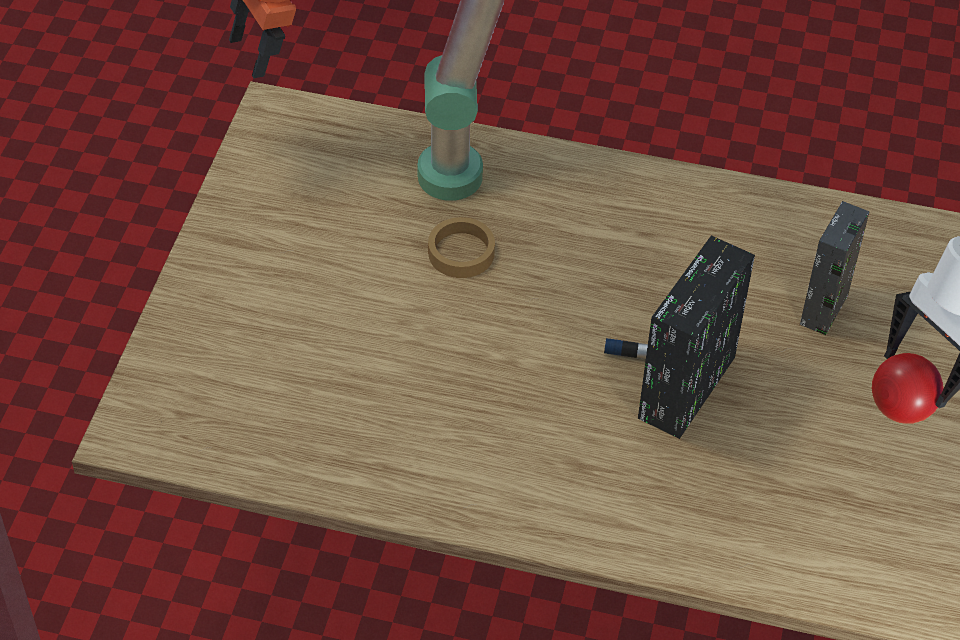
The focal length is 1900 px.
Camera-to-box at (x=834, y=267) range?
1) 1.63 m
2) 2.51 m
2)
How far away from the viewer does the battery at (x=625, y=348) sit?
1) 2.57 m
2) 1.24 m
1)
Pixel (x=302, y=633) — depth?
1) 3.36 m
2) 1.62 m
1)
is pixel (x=686, y=378) further away than 5 m from cam
1) No
2) Yes
1)
What's the distance to pixel (x=851, y=190) from the camera position?
1) 36.62 m
2) 4.08 m
3) 8.47 m
4) 17.61 m
2)
5 m — is pixel (x=319, y=368) closer than that to the camera?
1) No
2) Yes
2)
Estimate the distance from the camera to pixel (x=276, y=30).
1) 10.22 m
2) 5.06 m
3) 2.51 m
3)
